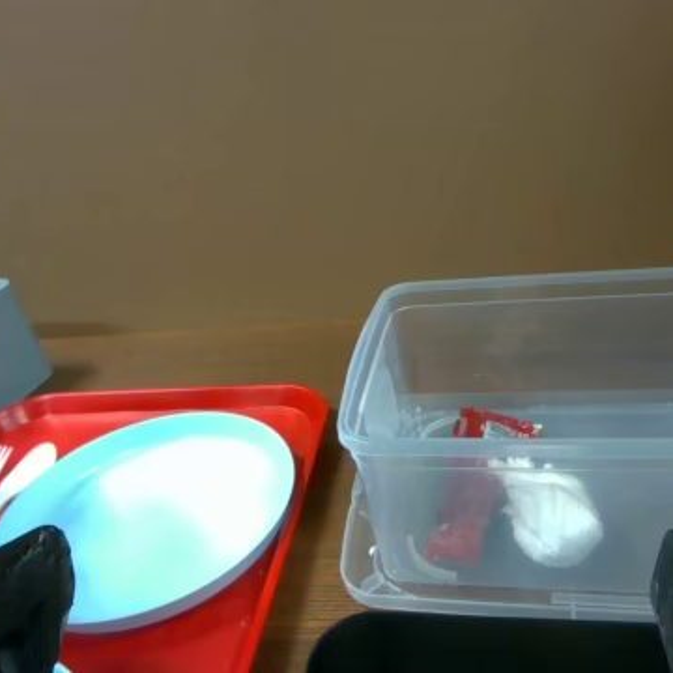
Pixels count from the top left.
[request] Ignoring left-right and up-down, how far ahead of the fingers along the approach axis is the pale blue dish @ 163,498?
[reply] 10 in
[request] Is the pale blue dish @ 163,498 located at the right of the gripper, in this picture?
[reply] Nope
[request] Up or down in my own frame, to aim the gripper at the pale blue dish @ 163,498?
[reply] Down
